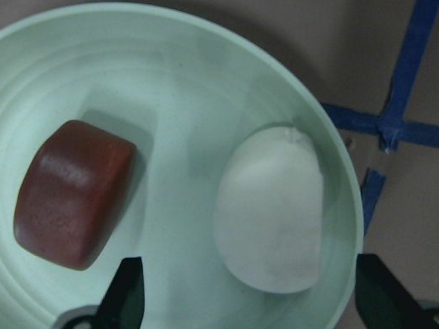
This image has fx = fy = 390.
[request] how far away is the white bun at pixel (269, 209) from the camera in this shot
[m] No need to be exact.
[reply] Around 0.15 m.
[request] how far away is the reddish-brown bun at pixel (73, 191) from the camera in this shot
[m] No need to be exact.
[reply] Around 0.15 m.
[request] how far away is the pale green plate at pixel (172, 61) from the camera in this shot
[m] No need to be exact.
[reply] Around 0.17 m.
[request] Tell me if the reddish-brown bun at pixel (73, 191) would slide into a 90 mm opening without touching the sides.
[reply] yes
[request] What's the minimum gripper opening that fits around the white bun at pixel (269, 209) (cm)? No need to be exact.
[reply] 4 cm wide.
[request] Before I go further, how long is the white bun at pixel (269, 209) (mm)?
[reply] About 68 mm.
